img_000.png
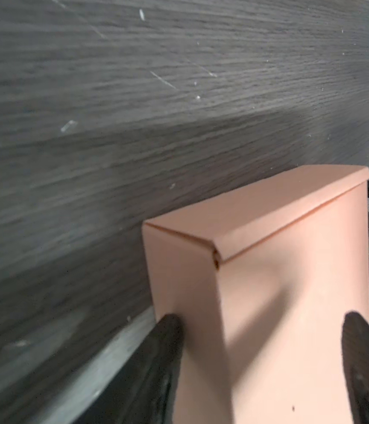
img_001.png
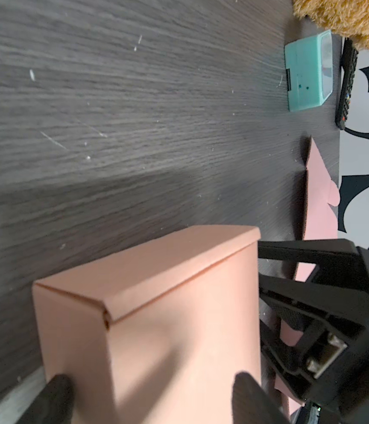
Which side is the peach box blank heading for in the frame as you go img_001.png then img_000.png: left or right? right
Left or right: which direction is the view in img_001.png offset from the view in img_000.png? right
